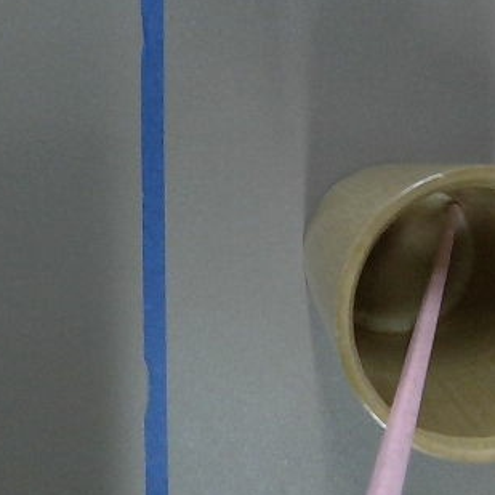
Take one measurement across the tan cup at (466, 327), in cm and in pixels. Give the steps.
Actual size ≈ 8.0 cm
Opposite edges: (466, 165), (466, 460)
Size in pixels = 460 - 165 = 295 px
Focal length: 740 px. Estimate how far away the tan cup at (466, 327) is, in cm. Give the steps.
Depth = focal length * actual size / size in pixels = 740 * 8.0 / 295 = 20.1 cm
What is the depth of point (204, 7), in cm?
32.0
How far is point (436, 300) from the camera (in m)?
0.257
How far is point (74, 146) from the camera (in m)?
0.322
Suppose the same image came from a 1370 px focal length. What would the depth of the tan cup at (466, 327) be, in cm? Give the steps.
Depth = focal length * actual size / size in pixels = 1370 * 8.0 / 295 = 37.2 cm
